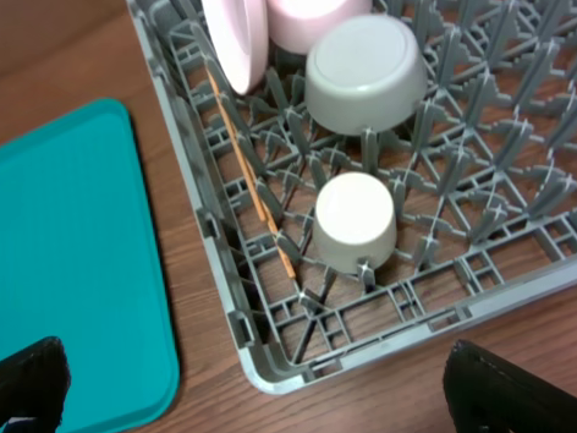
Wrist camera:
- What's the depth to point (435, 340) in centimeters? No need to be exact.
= 37
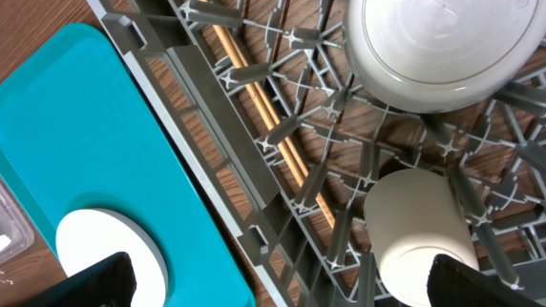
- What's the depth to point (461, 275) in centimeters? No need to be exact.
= 8
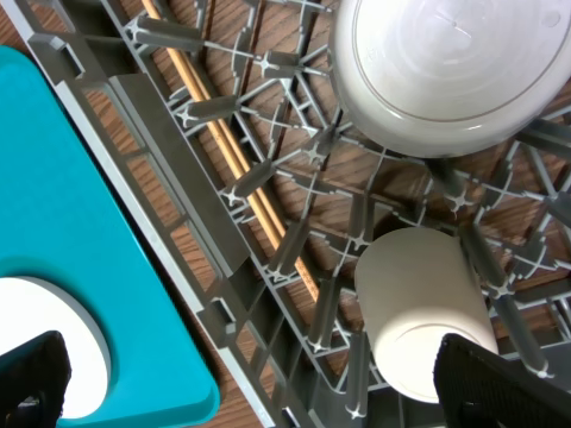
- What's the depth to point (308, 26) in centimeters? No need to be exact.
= 25
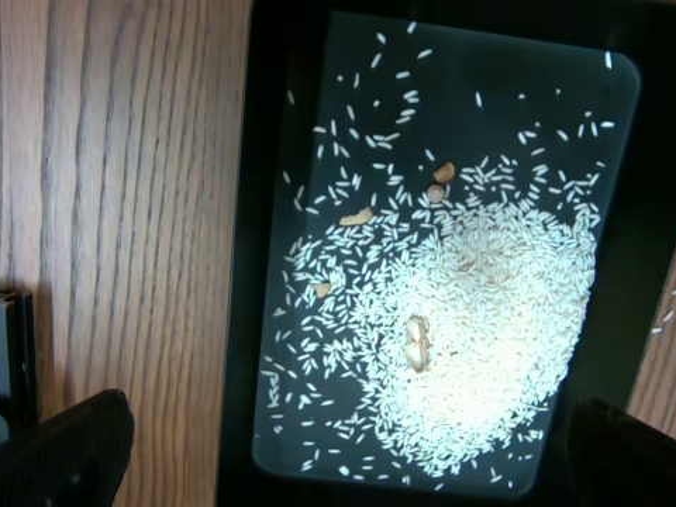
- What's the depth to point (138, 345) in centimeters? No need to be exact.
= 25
